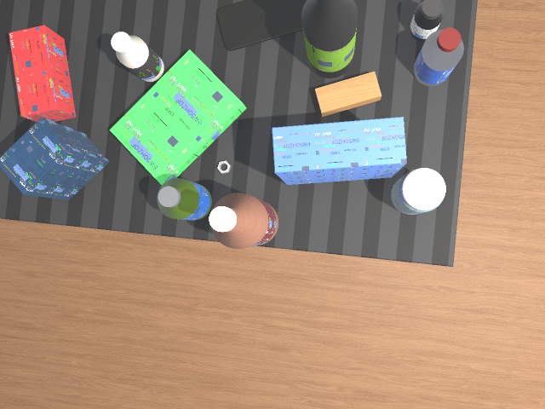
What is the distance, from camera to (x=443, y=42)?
0.821 m

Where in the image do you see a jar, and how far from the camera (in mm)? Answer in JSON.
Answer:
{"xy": [418, 191], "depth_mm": 819}

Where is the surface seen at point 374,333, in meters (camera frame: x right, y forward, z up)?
(0.271, 1.596, -0.344)

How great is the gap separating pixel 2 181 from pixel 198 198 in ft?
1.274

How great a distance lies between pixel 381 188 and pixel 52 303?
3.678 ft

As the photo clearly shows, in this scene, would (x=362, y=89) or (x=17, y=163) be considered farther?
(x=362, y=89)

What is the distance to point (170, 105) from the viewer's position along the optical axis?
3.218 feet

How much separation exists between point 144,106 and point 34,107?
0.176 meters

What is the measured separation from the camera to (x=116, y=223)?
1.018 m

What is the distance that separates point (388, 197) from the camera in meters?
0.972

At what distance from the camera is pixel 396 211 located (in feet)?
3.182

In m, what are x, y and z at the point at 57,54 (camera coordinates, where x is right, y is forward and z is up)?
(-0.361, 1.002, 0.251)

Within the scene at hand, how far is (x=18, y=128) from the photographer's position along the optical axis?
3.426 ft

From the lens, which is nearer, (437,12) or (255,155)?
(437,12)

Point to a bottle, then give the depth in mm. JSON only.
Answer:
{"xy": [184, 199], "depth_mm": 873}

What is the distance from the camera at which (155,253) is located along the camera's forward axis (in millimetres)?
1668

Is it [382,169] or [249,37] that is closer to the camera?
[382,169]

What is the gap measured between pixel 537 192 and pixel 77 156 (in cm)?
119.1

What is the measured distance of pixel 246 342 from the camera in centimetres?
163.0

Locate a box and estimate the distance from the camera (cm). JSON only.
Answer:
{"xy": [339, 151], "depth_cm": 77.3}
